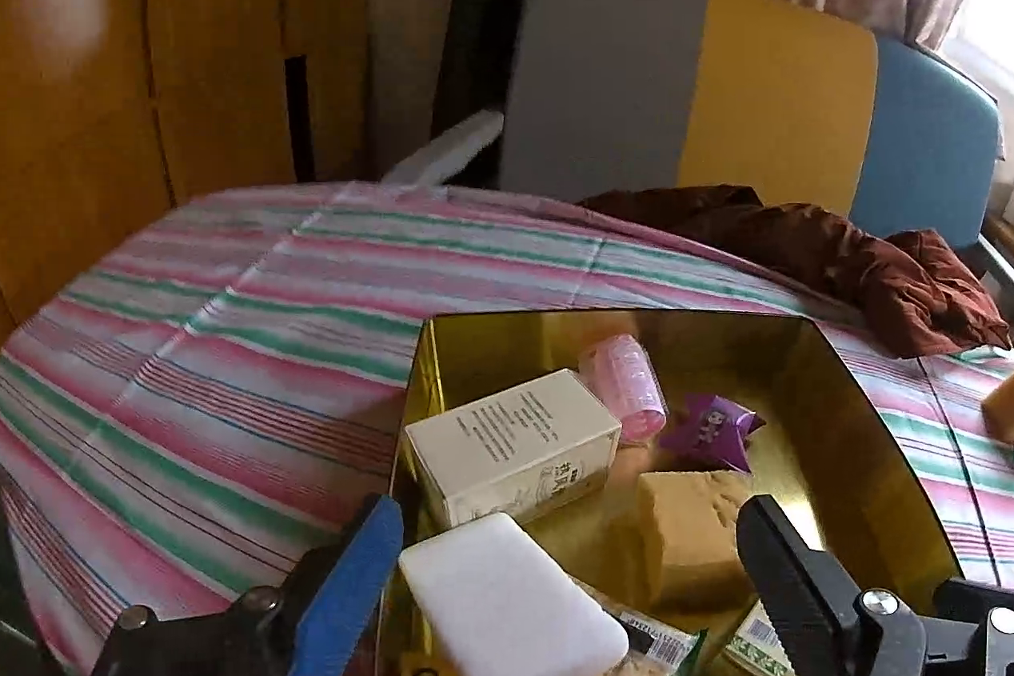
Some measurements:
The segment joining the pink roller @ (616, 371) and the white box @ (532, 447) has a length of 9 cm.
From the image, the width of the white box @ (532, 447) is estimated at 7 cm.
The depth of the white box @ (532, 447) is 23 cm.
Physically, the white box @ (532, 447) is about 10 cm in length.
